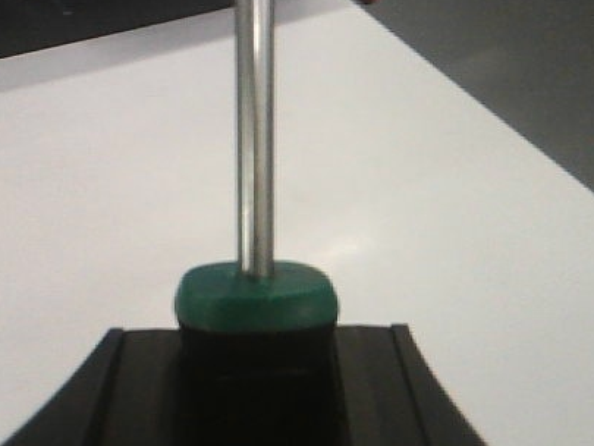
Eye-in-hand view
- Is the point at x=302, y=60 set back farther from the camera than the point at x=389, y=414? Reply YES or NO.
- YES
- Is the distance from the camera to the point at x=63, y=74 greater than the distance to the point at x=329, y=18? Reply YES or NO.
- NO
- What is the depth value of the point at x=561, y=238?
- 723 mm
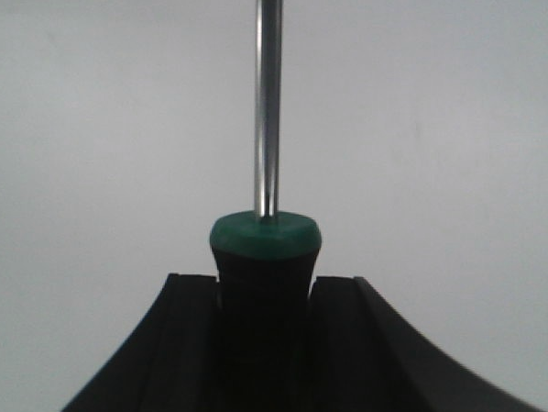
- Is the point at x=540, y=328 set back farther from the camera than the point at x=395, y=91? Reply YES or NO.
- NO
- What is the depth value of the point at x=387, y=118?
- 384 mm
